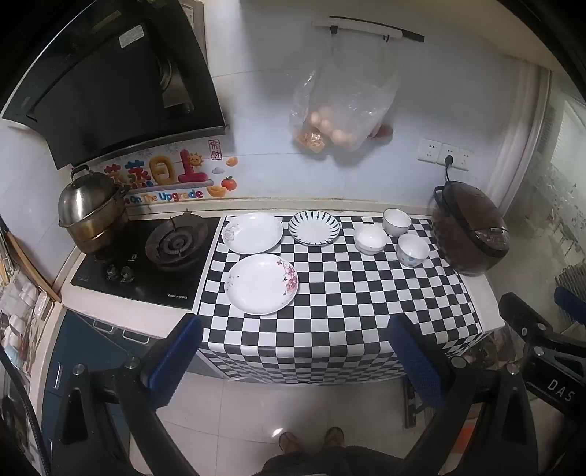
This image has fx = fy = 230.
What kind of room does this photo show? A kitchen
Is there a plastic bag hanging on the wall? Yes, a see-through plastic bag hangs on the wall.
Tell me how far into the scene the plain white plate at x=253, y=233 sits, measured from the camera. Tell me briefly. Roughly 78.2 cm.
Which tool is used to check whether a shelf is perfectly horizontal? A spirit level
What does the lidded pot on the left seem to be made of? Shiny metal
